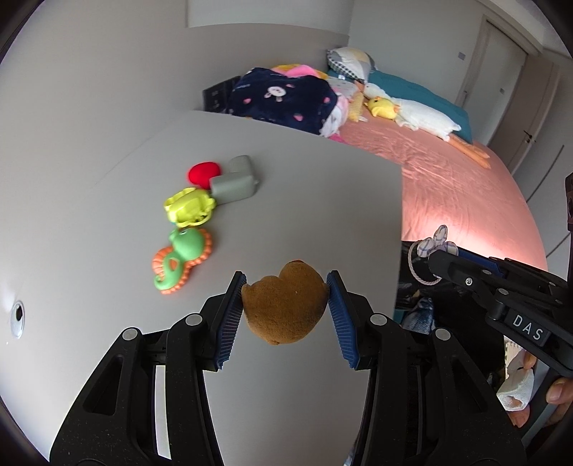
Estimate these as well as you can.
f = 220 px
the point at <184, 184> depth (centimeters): 28.6
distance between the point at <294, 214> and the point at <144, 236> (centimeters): 18.9
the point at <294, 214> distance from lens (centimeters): 27.0
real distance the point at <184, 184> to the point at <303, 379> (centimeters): 28.2
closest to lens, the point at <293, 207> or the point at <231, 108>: point at <293, 207>
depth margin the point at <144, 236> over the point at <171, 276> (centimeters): 4.5
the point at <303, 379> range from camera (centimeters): 15.9
